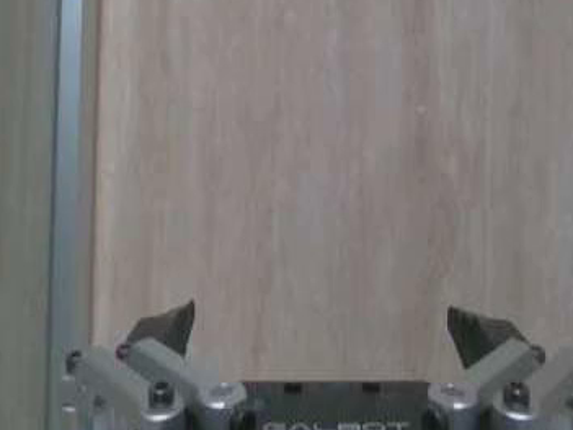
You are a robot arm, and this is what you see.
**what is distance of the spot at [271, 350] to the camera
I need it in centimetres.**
58.8 cm.

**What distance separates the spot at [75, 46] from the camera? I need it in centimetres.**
54.8 cm.

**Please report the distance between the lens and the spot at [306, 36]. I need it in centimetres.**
59.9 cm.

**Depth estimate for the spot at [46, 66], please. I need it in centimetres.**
55.4 cm.

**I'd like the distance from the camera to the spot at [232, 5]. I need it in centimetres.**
60.3 cm.

